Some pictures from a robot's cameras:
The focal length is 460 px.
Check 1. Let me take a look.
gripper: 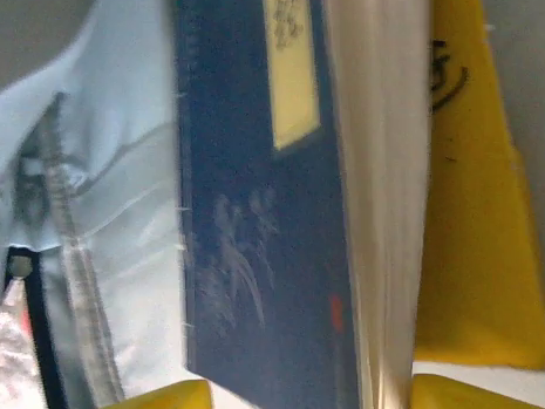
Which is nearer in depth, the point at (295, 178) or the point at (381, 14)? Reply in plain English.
The point at (381, 14) is closer.
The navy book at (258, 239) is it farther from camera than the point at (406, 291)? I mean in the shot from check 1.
Yep.
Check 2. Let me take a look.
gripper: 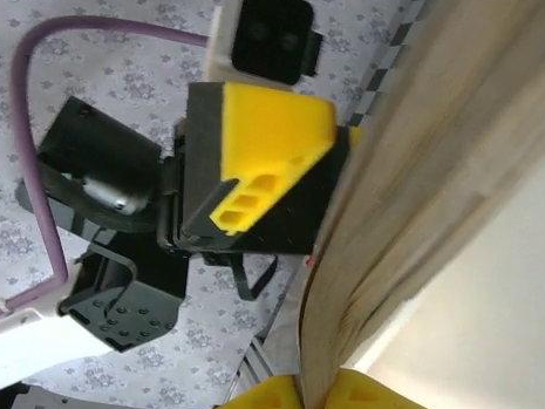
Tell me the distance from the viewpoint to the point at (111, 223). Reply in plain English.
239 mm, roughly.
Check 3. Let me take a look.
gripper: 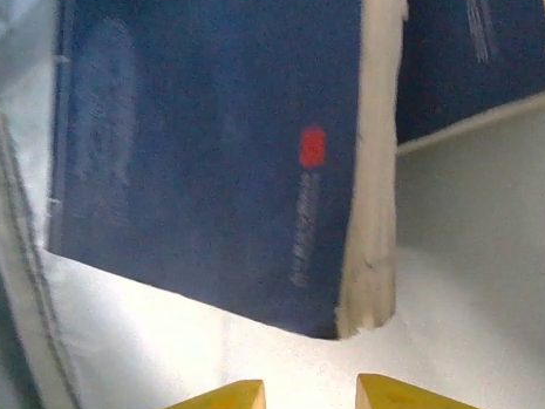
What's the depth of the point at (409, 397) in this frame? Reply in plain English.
Maybe 76 mm.
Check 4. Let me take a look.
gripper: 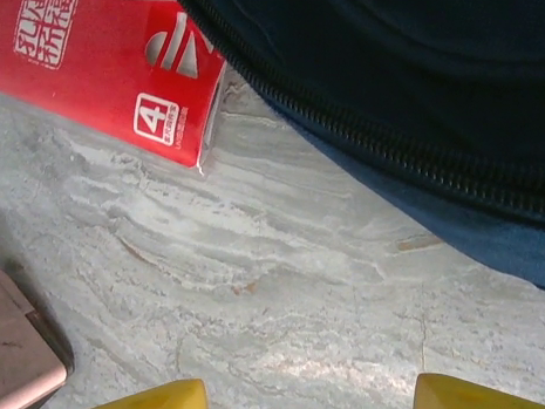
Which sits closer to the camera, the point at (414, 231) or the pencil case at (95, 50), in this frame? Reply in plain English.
The point at (414, 231) is the nearer one.
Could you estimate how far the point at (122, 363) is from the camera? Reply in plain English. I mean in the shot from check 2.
About 786 mm from the camera.
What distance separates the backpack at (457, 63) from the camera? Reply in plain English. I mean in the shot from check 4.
Looks like 149 mm.
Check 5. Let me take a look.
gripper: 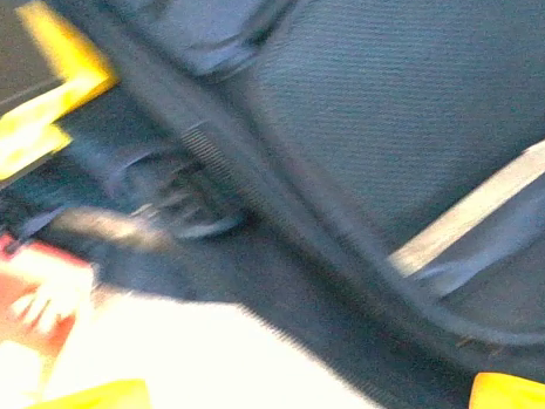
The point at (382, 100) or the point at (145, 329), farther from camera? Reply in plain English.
The point at (145, 329) is further.
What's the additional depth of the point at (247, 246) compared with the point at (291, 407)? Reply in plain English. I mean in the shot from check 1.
Around 22 mm, I think.
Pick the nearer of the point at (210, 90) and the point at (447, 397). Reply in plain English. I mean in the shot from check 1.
The point at (447, 397), I think.
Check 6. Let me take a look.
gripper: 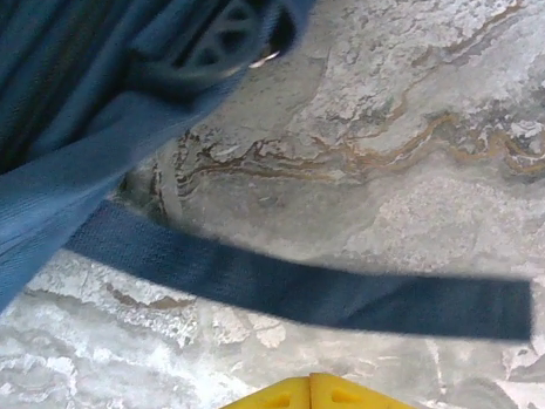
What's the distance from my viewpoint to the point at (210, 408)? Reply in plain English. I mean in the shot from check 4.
That's 207 mm.
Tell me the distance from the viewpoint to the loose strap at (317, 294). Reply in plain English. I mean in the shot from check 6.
Looks like 182 mm.
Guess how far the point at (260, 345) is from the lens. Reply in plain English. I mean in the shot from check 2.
I'd estimate 816 mm.
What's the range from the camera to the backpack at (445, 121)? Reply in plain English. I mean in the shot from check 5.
About 162 mm.
